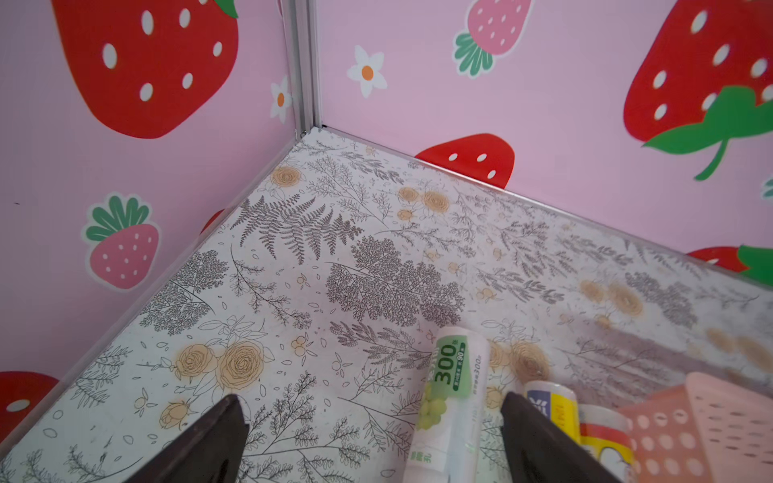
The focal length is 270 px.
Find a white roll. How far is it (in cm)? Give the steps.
Location: (452, 401)
Edges: (421, 403), (483, 410)
Span in pixels = √((483 − 421)² + (410 − 403)²) = 62 px
Actual span ≈ 4.7 cm
Distance = focal length × actual span / span in pixels = 270 × 4.7 / 62 = 20.5 cm
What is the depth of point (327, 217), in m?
0.350
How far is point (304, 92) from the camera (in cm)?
44.0
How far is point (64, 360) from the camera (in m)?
0.239
